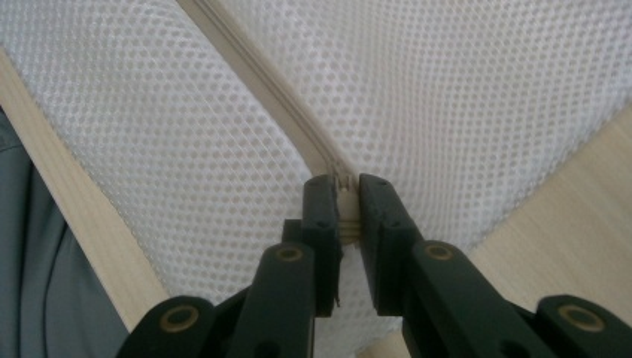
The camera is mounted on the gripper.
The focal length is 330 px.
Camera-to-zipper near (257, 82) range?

approx. 113 mm

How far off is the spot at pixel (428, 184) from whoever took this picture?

approx. 120 mm

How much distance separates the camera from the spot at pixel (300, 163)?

approx. 98 mm

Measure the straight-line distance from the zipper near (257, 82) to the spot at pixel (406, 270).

approx. 79 mm

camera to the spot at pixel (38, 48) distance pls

approx. 130 mm

